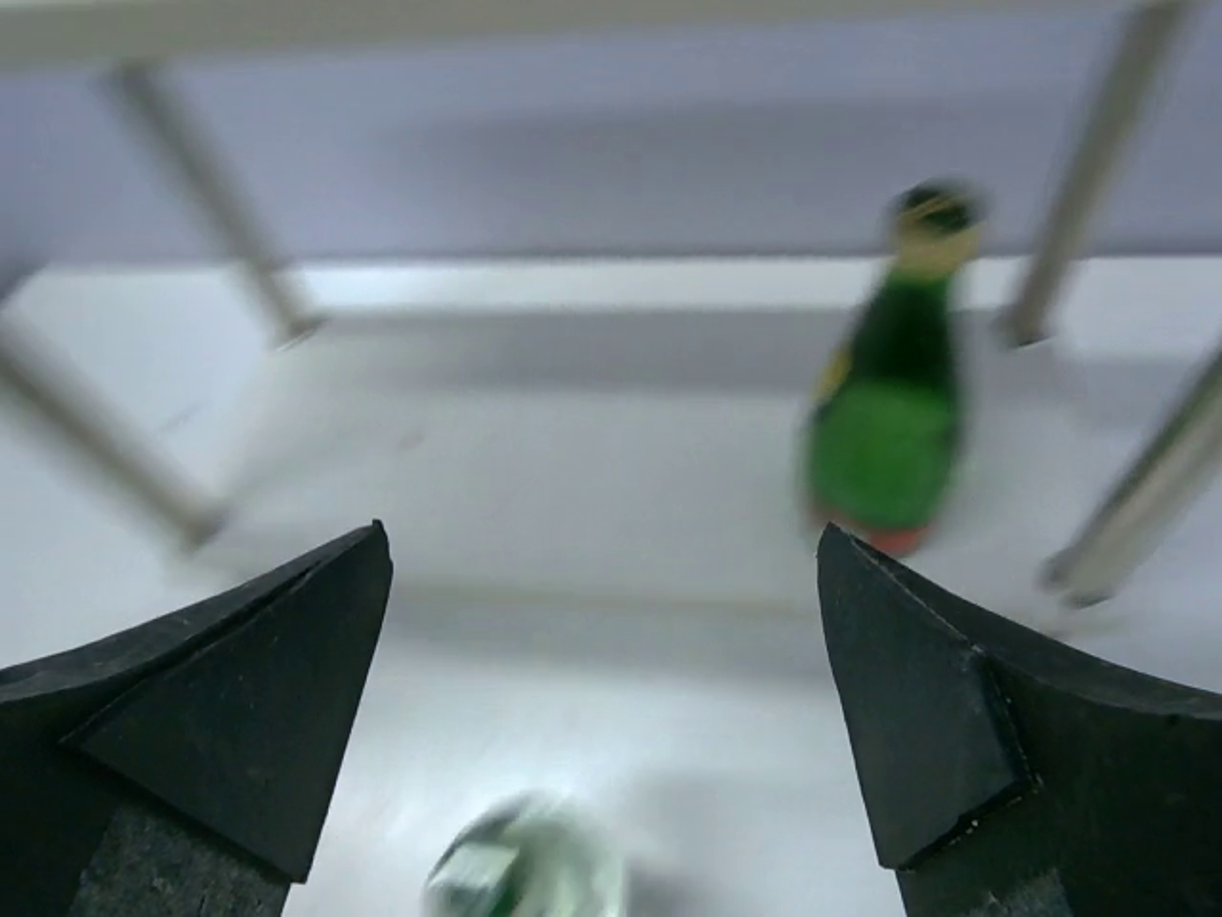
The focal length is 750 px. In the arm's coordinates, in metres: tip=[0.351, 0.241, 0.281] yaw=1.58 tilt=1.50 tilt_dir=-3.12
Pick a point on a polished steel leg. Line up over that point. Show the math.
Polished steel leg: at (1152, 27)
Where the gripper would land: (700, 814)
Offset right in the image: about 0.208 m
Offset up in the image: about 0.241 m
Image right, in the arm's axes = (cos(yaw), sin(yaw)) = (cos(1.58), sin(1.58)) = (-0.009, 1.000)
Image up, in the arm's axes = (-sin(yaw), cos(yaw)) = (-1.000, -0.009)
Move = offset right * image right + offset up * image up = 0.208 * (-0.009, 1.000) + 0.241 * (-1.000, -0.009) = (-0.243, 0.206) m
Target = tip + move = (0.351, 0.241) + (-0.243, 0.206) = (0.108, 0.447) m
Length of the move = sqrt((-0.243)^2 + 0.206^2) = 0.319 m
Lined up before moving (within 0.02 m)? 0.319 >= 0.02, so no
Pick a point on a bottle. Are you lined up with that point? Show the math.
Bottle: at (884, 421)
Where the gripper would land: (700, 814)
Offset right in the image: about 0.087 m
Offset up in the image: about 0.106 m
Image right, in the arm's axes = (cos(yaw), sin(yaw)) = (cos(1.58), sin(1.58)) = (-0.009, 1.000)
Image up, in the arm's axes = (-sin(yaw), cos(yaw)) = (-1.000, -0.009)
Move = offset right * image right + offset up * image up = 0.087 * (-0.009, 1.000) + 0.106 * (-1.000, -0.009) = (-0.107, 0.086) m
Target = tip + move = (0.351, 0.241) + (-0.107, 0.086) = (0.244, 0.327) m
Length of the move = sqrt((-0.107)^2 + 0.086^2) = 0.137 m
Lined up (within 0.02 m)? 0.137 >= 0.02, so no
